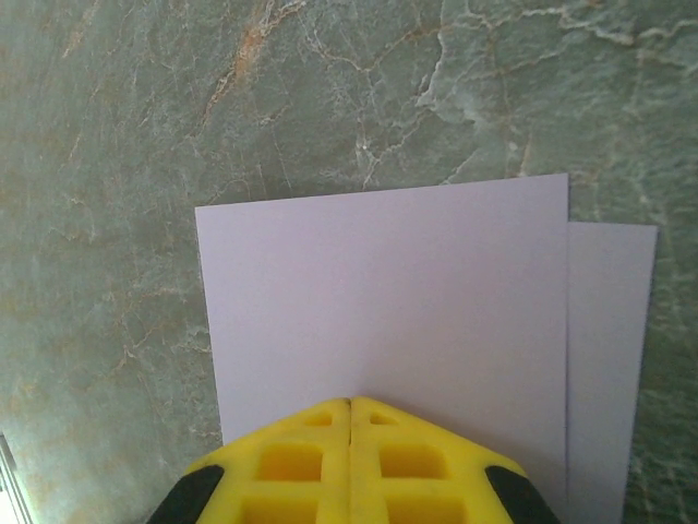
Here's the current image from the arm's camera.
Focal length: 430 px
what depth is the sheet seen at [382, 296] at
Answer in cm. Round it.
9 centimeters or so.

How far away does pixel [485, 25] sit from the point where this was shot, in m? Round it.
It's about 0.07 meters away.

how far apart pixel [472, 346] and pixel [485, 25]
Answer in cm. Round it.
It comes to 5 centimeters.

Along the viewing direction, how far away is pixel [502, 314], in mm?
Roughly 71 millimeters from the viewpoint.

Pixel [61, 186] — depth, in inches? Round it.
About 10 inches from the camera.

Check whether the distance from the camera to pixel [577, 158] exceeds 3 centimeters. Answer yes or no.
yes

